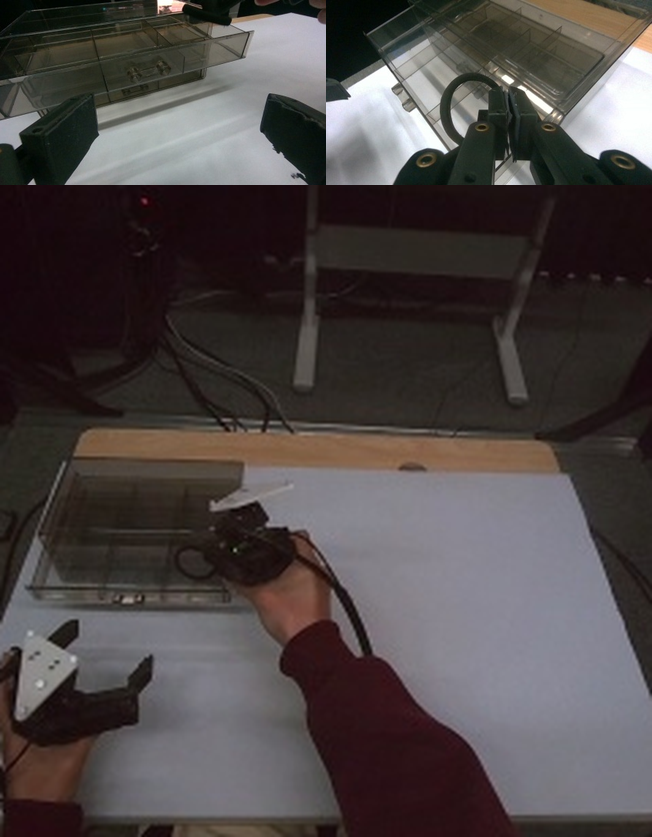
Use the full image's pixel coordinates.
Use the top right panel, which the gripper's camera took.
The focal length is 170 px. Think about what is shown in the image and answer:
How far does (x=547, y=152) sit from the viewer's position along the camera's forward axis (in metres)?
0.059

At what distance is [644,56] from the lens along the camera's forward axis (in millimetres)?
241

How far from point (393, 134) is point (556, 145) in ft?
0.775

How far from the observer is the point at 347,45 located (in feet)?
3.595

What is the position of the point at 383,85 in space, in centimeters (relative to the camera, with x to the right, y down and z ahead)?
(-18.2, -1.2, 28.6)

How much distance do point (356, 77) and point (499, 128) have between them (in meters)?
1.582

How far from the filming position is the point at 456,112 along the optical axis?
237 millimetres

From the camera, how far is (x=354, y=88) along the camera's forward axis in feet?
0.953

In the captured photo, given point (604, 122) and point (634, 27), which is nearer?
point (634, 27)

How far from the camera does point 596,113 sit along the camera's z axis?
0.679 feet

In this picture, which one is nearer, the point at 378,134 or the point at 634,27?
the point at 634,27

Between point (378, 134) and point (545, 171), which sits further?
point (378, 134)

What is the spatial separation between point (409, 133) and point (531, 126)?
204mm

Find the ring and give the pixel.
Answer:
(443, 110)

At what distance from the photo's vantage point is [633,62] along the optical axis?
23.9 centimetres

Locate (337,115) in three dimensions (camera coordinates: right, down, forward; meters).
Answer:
(-0.240, 0.038, 0.264)

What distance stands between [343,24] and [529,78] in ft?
4.389

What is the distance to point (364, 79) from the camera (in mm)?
299
